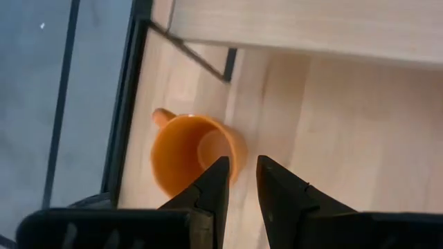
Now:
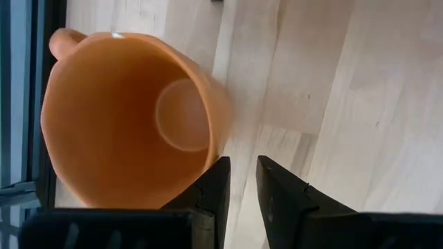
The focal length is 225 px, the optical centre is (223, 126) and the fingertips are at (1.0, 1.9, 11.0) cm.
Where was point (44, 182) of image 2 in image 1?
[113, 194]
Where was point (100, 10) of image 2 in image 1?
[156, 90]
